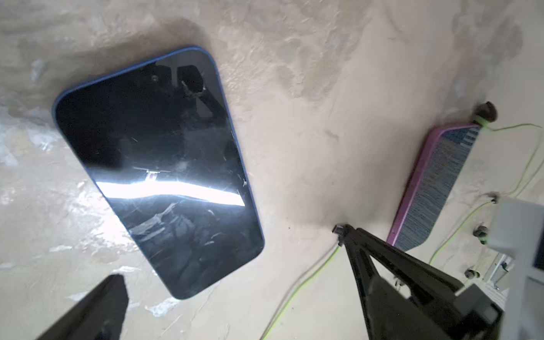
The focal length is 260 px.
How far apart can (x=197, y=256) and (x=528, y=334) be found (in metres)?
0.184

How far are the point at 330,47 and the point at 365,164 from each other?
10.1 cm

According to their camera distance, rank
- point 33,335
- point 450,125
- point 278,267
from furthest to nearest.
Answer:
point 450,125, point 278,267, point 33,335

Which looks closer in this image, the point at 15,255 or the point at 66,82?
the point at 66,82

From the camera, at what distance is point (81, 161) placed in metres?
0.110

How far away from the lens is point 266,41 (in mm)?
130

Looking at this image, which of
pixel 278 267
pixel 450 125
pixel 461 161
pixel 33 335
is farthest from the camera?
pixel 461 161

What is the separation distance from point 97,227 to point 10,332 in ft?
0.233

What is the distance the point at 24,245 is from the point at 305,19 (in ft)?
0.582

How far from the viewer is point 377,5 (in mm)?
153

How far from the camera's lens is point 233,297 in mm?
212

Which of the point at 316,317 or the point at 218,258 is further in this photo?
the point at 316,317

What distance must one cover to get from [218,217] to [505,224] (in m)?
0.171

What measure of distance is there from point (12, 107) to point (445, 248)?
18.32 inches

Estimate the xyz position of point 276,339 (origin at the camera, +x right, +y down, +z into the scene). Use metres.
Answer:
(0.002, 0.155, 0.273)

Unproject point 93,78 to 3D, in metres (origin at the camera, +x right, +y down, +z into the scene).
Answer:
(-0.076, -0.037, 0.101)

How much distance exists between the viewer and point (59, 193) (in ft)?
0.380

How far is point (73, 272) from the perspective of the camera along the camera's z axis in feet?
0.450

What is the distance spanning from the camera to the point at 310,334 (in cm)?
30.5

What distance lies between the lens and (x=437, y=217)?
315 mm

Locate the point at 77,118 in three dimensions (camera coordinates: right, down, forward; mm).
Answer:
(-82, -20, 101)

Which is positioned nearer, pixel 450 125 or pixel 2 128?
pixel 2 128

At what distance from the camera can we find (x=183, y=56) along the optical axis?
0.106 metres
